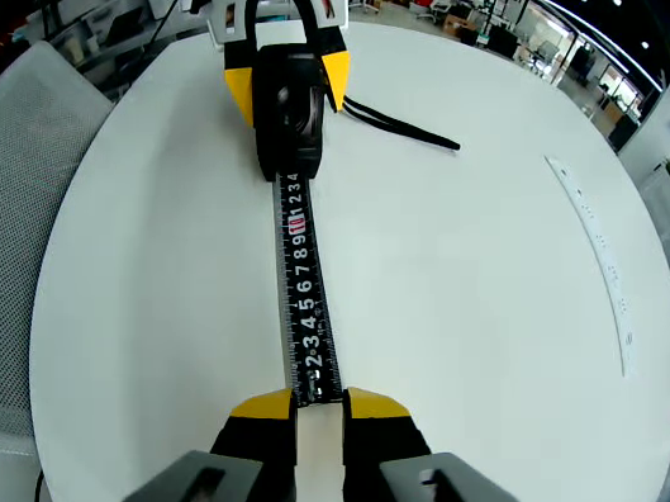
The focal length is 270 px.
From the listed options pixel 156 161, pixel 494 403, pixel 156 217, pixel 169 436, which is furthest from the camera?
pixel 156 161

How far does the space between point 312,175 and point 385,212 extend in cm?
5.6

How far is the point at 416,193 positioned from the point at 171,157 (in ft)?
0.666

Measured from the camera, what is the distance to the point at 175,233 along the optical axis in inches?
6.19

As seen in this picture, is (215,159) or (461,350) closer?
(461,350)

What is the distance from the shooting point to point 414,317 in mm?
147

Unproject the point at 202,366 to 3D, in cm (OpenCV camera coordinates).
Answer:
(-7.2, 6.2, 12.3)

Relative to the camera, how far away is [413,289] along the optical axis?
0.155 metres

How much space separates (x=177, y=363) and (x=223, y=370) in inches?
1.12

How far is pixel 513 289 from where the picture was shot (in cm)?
16.3

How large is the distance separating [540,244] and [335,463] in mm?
230

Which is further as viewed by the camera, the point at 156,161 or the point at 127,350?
the point at 156,161

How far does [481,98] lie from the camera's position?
0.299m

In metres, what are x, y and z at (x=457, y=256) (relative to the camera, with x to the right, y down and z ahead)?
(0.084, 0.003, 0.169)

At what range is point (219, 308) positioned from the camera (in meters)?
0.139

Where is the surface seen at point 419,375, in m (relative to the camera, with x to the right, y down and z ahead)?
(0.048, 0.069, 0.132)

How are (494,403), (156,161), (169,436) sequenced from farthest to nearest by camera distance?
(156,161) → (494,403) → (169,436)

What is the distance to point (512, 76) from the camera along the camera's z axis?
41.4cm

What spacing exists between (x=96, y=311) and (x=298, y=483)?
0.168 metres

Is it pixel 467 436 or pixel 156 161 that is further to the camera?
pixel 156 161

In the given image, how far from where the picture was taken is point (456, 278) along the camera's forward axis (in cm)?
16.2

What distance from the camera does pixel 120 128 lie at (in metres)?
0.212

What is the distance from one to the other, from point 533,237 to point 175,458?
0.307 meters
